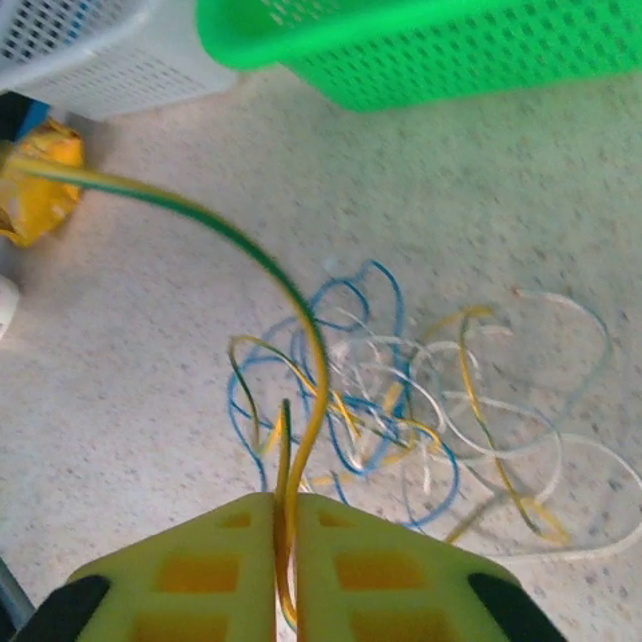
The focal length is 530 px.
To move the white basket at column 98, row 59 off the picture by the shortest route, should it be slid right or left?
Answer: Left.
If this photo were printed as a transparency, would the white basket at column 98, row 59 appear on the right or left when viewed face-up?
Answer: Left.
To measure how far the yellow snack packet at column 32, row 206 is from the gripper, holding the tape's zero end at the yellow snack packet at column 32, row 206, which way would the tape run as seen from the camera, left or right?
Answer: Right.
